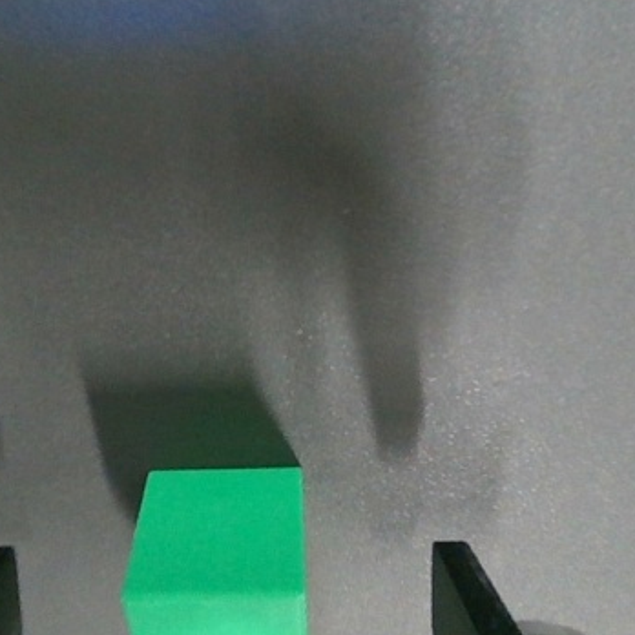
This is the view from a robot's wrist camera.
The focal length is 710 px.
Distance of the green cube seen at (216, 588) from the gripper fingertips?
~33 millimeters
